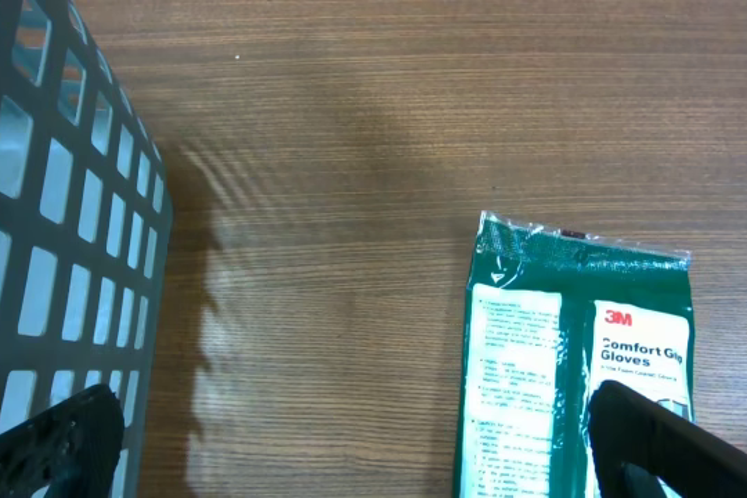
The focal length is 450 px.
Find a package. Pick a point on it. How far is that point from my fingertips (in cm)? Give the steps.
Where the fingertips would meet: pixel (353, 409), depth ≈ 9.5 cm
Package: pixel (578, 323), depth ≈ 25.9 cm
Forward = object depth - fingertip depth = 25.9 - 9.5 = 16.4 cm
Right of the fingertips ≈ 12.9 cm
Down from the fingertips ≈ 0.8 cm
Distance = √(forward² + right² + down²) = √(16.4² + 12.9² + 0.8²) = 20.9 cm
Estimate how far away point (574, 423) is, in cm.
24.5
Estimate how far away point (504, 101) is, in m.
0.32
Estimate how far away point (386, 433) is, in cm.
25.8
